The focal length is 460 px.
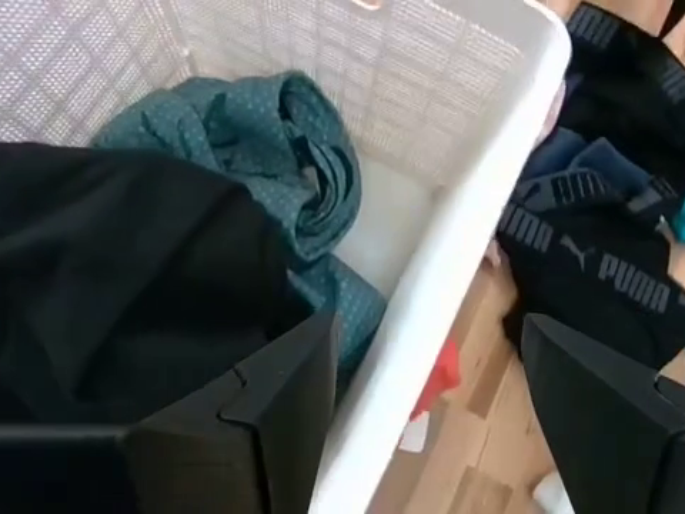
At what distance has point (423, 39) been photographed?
10.86 inches

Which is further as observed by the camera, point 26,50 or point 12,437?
point 26,50

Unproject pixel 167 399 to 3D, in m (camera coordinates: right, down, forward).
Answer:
(-0.079, 0.065, 0.219)

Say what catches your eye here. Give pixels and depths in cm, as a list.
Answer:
- black cloth [87, 271]: 21.5 cm
- teal-green cloth [287, 143]: 36.6 cm

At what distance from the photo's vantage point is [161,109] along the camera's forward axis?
0.361 metres

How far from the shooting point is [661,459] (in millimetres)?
56

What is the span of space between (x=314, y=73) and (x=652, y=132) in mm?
311

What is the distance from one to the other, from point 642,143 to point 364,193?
0.888 ft

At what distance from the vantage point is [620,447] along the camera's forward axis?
0.214 feet

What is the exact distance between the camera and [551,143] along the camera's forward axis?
1.389 ft

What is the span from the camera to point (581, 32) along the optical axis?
1.323 feet

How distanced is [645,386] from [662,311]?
0.400 metres

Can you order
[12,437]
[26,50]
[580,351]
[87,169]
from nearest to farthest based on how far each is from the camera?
[12,437] < [580,351] < [87,169] < [26,50]

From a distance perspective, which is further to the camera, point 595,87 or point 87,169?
point 595,87

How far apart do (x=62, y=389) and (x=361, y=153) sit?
0.972 ft

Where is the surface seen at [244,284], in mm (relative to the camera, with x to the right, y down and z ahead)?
(-48, 14, 238)

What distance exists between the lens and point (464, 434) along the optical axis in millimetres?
382

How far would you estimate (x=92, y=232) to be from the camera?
0.219 m
